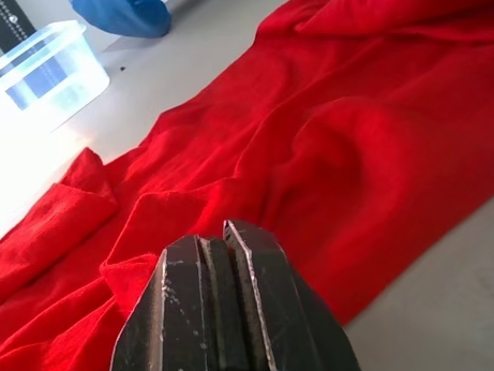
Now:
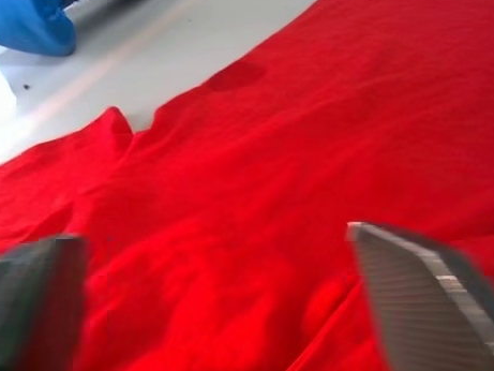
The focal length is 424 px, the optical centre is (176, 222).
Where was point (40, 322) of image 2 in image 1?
on the gripper
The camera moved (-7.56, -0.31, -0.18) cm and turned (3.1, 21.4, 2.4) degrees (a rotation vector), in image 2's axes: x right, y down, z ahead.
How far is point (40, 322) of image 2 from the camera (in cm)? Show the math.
In image 1: it moves with the camera, so can't triangulate
Estimated depth: about 6.5 cm
